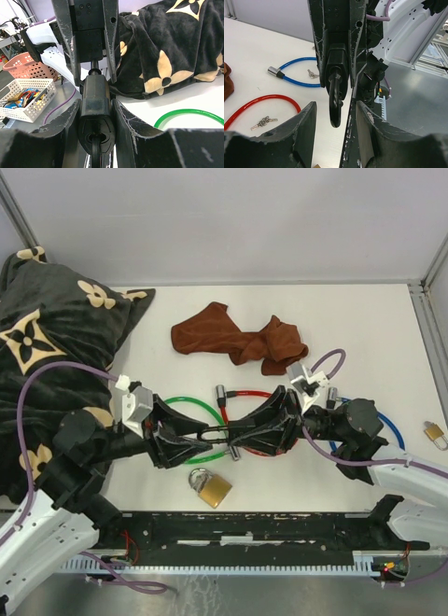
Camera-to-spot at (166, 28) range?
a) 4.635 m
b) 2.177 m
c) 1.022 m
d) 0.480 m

d

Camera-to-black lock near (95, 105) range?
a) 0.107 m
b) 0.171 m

a

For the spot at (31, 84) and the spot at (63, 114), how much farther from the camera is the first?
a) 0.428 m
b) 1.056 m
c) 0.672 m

c

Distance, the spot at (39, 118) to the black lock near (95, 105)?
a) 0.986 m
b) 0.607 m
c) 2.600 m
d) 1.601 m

b

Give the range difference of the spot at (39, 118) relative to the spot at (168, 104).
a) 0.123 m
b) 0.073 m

a

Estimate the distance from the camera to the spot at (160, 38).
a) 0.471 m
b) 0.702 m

a

